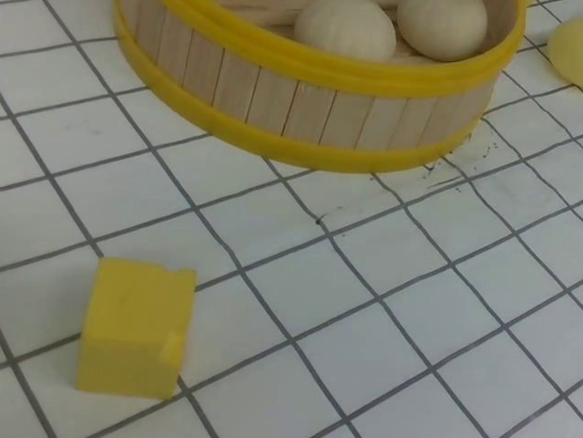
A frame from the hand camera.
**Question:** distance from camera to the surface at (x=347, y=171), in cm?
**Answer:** 41.1 centimeters

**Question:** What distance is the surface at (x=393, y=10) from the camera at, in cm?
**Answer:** 47.7 centimeters

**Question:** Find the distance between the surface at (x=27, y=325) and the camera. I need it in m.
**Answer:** 0.315 meters

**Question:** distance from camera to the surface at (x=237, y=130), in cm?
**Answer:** 40.0 centimeters

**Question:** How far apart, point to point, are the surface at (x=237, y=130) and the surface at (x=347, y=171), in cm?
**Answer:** 5.8 centimeters

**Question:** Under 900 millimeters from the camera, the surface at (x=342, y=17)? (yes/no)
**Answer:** yes

